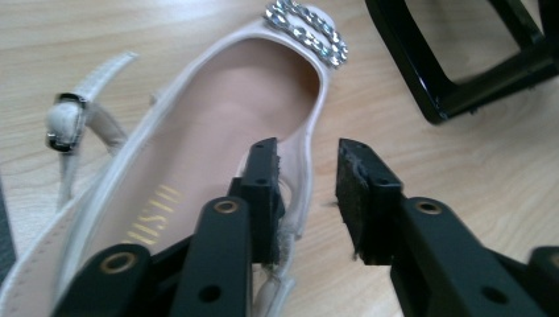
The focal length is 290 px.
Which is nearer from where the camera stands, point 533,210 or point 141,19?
point 141,19

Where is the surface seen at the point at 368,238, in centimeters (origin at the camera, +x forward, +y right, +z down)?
(8.2, 2.5, 2.3)

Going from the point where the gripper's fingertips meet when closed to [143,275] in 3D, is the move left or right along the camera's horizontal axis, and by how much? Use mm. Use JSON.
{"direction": "left", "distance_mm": 35}

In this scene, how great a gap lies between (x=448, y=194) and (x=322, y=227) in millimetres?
124

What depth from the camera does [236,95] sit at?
0.189 m

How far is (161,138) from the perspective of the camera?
16.3 centimetres

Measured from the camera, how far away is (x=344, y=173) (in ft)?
0.333

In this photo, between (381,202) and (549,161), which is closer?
(381,202)

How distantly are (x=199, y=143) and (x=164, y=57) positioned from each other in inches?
2.40

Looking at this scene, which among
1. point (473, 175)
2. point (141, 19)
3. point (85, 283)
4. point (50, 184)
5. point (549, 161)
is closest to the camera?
point (85, 283)

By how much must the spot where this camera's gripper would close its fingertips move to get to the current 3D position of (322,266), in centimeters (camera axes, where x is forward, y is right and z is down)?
(6.2, 1.7, 5.8)

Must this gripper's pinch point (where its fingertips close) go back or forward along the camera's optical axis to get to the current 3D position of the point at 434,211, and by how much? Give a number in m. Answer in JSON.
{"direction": "back", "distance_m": 0.042}

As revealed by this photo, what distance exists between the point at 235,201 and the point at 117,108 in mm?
123

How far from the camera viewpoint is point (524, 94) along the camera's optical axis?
0.332 metres

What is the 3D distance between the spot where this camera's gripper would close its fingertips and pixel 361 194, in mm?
33

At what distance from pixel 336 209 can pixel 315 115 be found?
0.066m

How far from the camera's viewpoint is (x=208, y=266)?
0.177ft

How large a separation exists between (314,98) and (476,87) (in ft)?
0.413

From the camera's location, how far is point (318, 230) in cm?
18.2

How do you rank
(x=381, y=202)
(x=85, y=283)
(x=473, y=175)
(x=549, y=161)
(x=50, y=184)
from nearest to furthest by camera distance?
(x=85, y=283)
(x=381, y=202)
(x=50, y=184)
(x=473, y=175)
(x=549, y=161)

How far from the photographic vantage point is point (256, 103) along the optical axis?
0.636 feet

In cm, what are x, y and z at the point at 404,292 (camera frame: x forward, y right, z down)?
(7.3, 3.2, 3.4)

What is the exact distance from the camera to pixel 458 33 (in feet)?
1.054

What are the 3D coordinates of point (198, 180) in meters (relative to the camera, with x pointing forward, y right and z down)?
(0.164, -0.047, 0.012)

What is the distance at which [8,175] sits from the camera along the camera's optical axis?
133 mm

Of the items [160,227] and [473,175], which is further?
[473,175]

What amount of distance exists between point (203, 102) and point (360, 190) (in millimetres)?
126
